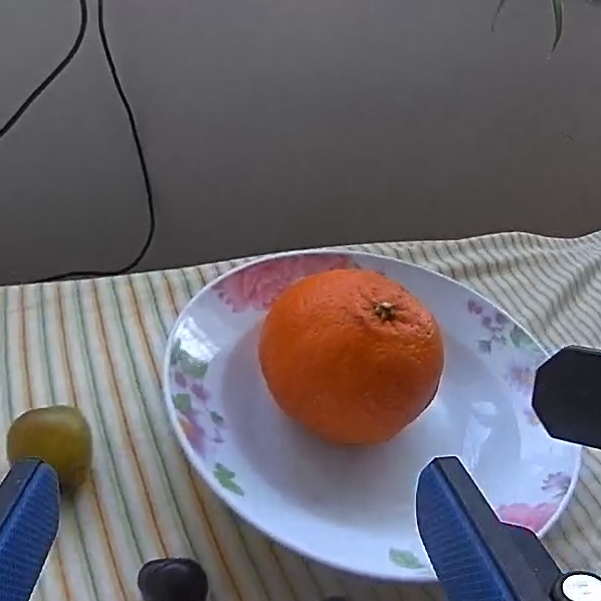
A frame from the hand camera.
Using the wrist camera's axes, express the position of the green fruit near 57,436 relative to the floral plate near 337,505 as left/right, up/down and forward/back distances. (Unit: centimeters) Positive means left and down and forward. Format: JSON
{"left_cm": 10.1, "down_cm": -2.9, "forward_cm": -1.3}
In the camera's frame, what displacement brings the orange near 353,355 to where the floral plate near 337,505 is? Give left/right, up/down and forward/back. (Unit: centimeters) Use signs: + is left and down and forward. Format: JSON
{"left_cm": 0.4, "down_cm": 5.7, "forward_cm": 0.5}
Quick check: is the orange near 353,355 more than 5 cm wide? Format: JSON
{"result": true}
